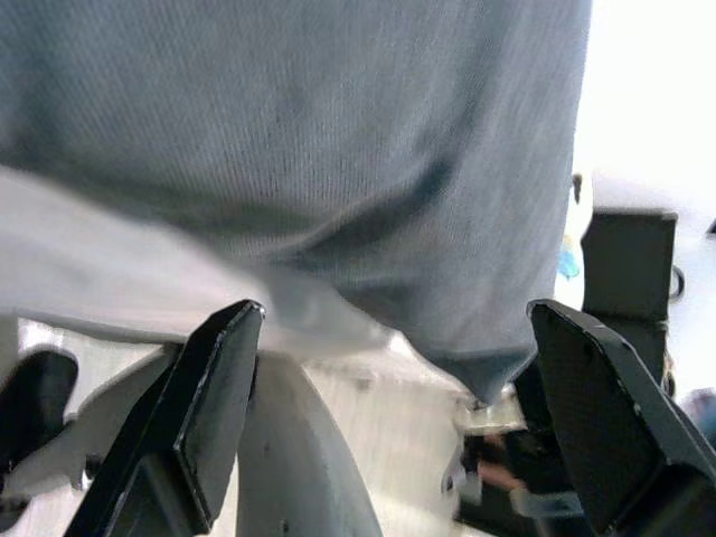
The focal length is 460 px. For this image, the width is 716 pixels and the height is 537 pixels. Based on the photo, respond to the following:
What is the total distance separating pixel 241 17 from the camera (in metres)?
0.076

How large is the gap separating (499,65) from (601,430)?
3.41 inches

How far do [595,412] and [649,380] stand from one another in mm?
11

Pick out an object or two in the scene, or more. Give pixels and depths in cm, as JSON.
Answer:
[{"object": "pillow", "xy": [292, 123], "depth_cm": 8.7}]

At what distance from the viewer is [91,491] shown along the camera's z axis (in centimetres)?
6.2

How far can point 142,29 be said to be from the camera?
71 millimetres

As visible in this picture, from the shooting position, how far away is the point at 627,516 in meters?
0.073

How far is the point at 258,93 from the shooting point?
0.267ft

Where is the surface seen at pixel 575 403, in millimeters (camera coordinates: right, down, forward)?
(43, 28, 88)

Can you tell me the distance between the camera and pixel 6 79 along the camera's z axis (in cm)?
7.1

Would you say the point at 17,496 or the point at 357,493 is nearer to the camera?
the point at 357,493

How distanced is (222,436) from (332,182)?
5.5cm

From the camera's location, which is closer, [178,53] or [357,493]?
[178,53]

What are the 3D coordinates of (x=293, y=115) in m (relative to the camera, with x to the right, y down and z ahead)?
(-0.013, -0.028, 0.086)

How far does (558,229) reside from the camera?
0.176 metres

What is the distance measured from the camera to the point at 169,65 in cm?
7.5

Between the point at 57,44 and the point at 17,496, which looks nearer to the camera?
the point at 57,44
